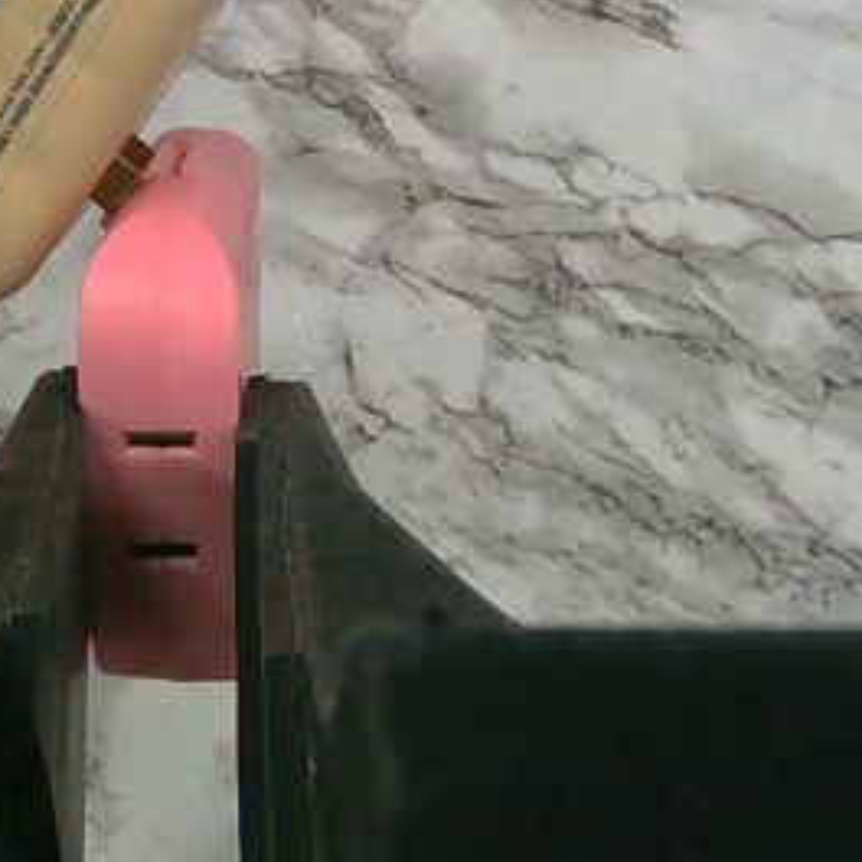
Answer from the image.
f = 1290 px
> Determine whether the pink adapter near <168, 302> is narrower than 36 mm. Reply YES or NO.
YES
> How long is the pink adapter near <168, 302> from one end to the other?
Probably 61 mm.
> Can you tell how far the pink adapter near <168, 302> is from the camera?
That's 126 mm.
